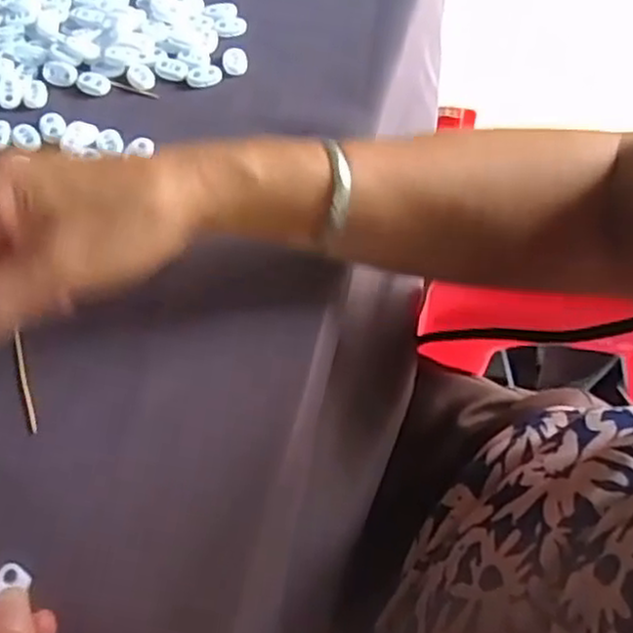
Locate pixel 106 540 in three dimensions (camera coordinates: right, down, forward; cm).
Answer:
(-9.3, 9.6, 33.4)

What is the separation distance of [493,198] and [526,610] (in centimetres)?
16.7

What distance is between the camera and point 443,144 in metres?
0.350

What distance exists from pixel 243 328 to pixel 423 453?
14.7 centimetres

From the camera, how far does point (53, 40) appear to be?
1.505ft

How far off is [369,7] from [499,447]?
0.317 m

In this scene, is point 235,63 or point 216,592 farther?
point 235,63

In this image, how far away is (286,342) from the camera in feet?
1.234

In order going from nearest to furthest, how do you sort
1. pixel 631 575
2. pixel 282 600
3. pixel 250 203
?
pixel 631 575 → pixel 250 203 → pixel 282 600

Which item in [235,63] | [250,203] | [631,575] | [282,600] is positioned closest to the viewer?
[631,575]

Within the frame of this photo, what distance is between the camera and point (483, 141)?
35.4 centimetres

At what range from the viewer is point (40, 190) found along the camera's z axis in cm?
28.0

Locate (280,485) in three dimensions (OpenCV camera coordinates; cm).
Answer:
(-1.9, 7.7, 36.6)

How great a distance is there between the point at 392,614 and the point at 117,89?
1.101ft

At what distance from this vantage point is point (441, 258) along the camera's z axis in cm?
35.8

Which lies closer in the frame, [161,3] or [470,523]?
[470,523]

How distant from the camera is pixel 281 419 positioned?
0.373 metres

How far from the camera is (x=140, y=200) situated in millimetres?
287

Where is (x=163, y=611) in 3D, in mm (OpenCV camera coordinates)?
(-66, 122, 329)

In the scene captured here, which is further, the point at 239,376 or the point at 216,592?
the point at 239,376

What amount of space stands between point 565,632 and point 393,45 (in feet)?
1.232

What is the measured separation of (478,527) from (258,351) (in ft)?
0.424

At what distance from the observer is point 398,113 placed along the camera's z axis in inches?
18.77
